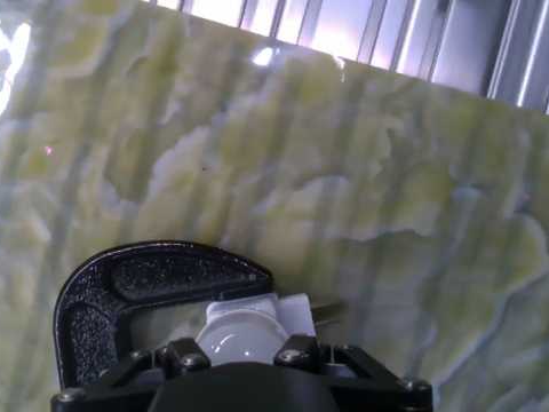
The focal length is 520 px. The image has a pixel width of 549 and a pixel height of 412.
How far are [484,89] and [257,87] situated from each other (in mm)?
144

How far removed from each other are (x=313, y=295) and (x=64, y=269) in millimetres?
159

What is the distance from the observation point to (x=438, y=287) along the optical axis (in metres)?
0.33

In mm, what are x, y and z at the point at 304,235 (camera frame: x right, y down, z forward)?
(19, 19, 330)

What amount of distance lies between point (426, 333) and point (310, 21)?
21.2 cm

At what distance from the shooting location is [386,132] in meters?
0.33

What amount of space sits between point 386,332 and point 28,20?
0.30 m

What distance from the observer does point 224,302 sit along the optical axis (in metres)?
0.31

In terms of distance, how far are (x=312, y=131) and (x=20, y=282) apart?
209 millimetres

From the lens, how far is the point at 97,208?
324 millimetres

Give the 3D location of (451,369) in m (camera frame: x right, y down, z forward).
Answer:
(0.112, 0.103, 0.335)

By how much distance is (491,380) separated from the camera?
13.23 inches

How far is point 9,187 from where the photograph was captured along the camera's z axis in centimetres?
32.2

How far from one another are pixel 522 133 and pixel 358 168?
0.347ft

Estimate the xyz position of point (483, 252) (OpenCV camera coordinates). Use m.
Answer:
(0.132, 0.029, 0.335)

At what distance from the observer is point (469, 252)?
13.18 inches

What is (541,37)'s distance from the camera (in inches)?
13.29

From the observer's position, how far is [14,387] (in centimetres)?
32.3
